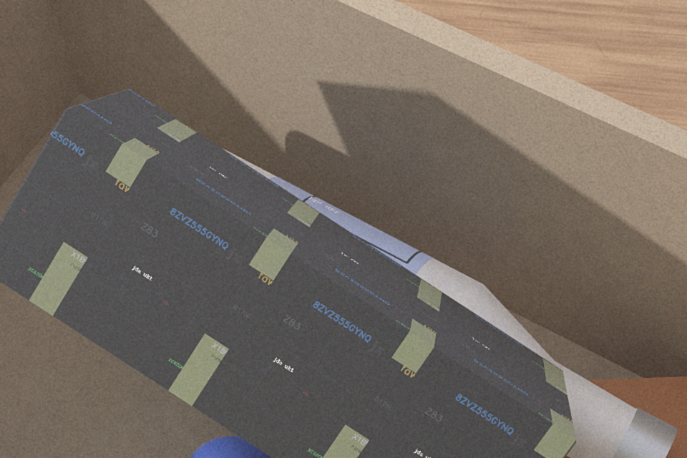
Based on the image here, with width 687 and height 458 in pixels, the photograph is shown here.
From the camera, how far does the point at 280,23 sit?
0.496 meters

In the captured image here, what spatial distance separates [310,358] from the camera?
0.404 metres

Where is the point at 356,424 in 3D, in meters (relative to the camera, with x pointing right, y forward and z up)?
(0.004, 0.407, -0.065)

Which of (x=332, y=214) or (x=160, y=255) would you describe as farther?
(x=332, y=214)

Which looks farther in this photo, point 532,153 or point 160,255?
point 532,153

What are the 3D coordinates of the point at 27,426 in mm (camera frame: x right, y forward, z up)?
(-142, 555, -89)

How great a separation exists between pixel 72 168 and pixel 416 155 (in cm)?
16.9

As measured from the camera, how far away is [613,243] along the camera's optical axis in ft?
1.621

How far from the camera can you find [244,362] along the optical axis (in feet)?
1.336

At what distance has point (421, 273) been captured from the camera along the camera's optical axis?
0.489 metres

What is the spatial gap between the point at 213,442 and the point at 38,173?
0.162 metres

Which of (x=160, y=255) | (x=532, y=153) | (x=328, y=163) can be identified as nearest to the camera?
(x=160, y=255)

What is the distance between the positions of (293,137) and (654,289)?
17.4 centimetres

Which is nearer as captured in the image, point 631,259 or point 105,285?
point 105,285

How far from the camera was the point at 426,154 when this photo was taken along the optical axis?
1.692ft

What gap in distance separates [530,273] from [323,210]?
4.11 inches

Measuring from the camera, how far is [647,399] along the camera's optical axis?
1.676 ft

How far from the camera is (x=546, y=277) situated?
543mm

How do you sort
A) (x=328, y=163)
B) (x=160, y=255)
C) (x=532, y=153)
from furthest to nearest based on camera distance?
1. (x=328, y=163)
2. (x=532, y=153)
3. (x=160, y=255)

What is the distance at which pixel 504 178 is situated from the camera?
1.636 feet

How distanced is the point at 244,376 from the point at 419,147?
0.489ft

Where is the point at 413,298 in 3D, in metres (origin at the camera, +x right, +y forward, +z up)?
(0.025, 0.436, -0.025)

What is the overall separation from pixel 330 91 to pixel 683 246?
0.512 ft
